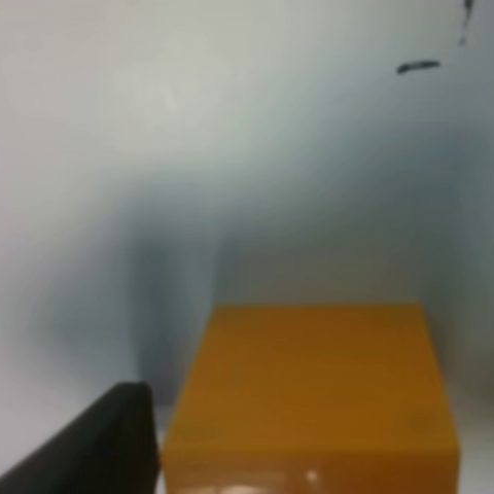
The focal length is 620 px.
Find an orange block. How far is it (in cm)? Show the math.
Pixel: (315, 398)
Endpoints: (180, 399), (446, 399)
Size in pixels = 446 − 180 = 266 px
Real size ≈ 3.9 cm
Depth = focal length × real size / size in pixels = 620 × 3.9 / 266 = 9.1 cm
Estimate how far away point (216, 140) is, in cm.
10.6
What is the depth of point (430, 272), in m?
0.114
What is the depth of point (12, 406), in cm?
12.6
